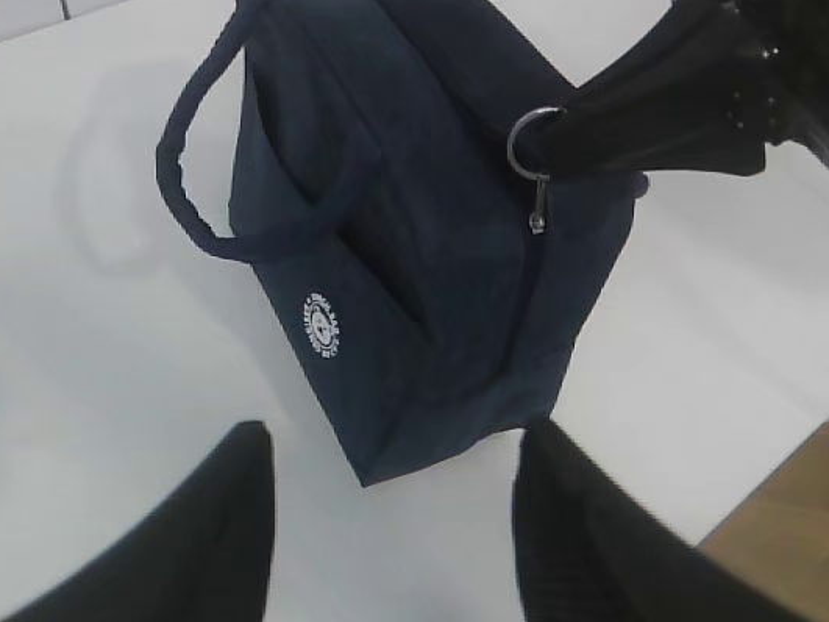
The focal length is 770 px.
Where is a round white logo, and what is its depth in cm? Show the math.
Position in the image: (325, 327)
Edges: (309, 296), (333, 357)
Span in the image = √((333 - 309)² + (357 - 296)²) = 66 px
Physical span ≈ 3.4 cm
Distance = focal length × physical span / span in the image = 770 × 3.4 / 66 = 39.7 cm
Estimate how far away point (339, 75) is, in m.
0.333
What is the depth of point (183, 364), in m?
0.455
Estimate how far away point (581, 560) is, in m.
0.085
